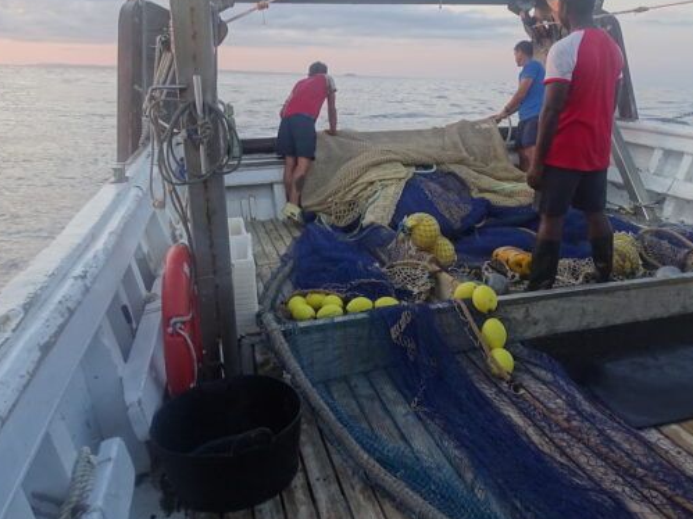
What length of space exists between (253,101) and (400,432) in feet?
80.3

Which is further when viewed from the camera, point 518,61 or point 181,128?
point 518,61

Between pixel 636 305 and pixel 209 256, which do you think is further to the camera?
pixel 636 305

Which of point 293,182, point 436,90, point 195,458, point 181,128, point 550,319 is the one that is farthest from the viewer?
point 436,90

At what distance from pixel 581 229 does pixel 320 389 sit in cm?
291

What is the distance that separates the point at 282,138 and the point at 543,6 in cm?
310

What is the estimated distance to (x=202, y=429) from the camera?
2.58 m

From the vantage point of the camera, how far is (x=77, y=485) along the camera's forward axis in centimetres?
181

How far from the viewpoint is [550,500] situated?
84.6 inches

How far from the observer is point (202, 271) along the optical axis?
2.80 metres

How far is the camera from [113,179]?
3.59 meters

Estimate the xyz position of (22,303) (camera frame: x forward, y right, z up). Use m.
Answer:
(1.74, -0.87, -0.12)

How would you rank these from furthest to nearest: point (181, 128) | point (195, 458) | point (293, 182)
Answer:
point (293, 182), point (181, 128), point (195, 458)

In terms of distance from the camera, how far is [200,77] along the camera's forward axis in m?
2.51

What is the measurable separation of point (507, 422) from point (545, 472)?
1.13 ft

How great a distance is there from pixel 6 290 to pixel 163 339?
1002 mm

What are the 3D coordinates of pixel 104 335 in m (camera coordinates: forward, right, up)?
(2.38, -0.89, -0.28)

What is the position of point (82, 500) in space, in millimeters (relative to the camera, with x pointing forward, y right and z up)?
(1749, -710, -649)

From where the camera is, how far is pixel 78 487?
1797 mm

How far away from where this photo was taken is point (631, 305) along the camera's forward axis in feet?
11.8

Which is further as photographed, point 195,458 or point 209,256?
point 209,256

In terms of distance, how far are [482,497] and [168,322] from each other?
4.71 ft

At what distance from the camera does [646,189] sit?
627 centimetres
